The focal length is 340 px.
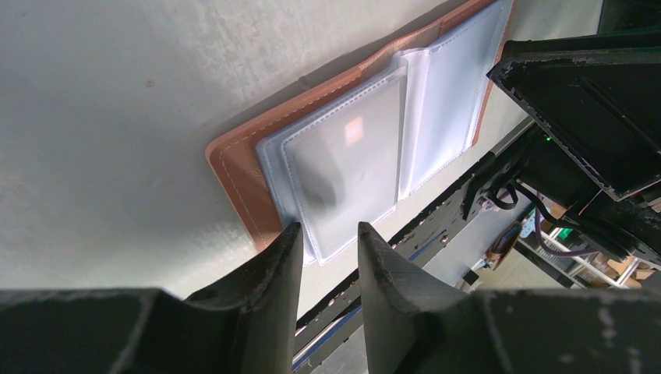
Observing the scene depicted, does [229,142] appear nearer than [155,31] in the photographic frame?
No

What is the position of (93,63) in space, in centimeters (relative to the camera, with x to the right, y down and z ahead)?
(-4.9, -2.6, 6.8)

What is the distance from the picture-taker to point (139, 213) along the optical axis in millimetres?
97

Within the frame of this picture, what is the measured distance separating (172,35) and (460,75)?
0.131 m

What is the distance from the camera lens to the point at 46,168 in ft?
0.243

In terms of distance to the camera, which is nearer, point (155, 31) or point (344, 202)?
point (155, 31)

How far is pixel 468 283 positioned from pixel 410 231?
0.556 m

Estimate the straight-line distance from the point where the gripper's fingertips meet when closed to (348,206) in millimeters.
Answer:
23

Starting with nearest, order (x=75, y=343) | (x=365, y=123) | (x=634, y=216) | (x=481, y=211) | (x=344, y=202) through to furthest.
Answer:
(x=75, y=343) < (x=365, y=123) < (x=344, y=202) < (x=634, y=216) < (x=481, y=211)

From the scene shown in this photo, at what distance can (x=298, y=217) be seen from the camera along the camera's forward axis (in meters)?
0.144

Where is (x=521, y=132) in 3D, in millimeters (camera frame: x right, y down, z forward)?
(180, -54, 318)

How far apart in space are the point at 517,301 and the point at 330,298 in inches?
9.27

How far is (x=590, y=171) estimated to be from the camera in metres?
0.155

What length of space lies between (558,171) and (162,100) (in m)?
0.354

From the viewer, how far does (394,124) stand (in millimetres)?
151

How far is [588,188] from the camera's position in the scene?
30.8 cm

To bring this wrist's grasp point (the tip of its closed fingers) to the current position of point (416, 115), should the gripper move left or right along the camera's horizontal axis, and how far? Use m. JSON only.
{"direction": "right", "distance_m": 0.041}

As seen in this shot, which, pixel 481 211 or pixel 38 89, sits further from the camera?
pixel 481 211

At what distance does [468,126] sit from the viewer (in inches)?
8.11

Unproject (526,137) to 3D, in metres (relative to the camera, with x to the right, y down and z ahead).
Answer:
(0.192, -0.050, 0.329)

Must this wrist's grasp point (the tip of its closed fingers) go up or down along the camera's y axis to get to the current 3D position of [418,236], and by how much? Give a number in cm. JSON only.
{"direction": "down", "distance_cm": 2.6}

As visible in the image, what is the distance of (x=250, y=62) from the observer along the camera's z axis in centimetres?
9.1

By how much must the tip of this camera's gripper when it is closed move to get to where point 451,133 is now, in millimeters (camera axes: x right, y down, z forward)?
(72, -50, 47)

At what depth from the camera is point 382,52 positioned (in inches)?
4.72

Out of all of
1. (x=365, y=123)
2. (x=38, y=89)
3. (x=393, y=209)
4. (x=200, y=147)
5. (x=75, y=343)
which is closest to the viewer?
(x=75, y=343)

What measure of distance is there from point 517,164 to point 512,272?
4.466 meters

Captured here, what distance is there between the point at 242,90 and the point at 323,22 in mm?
31
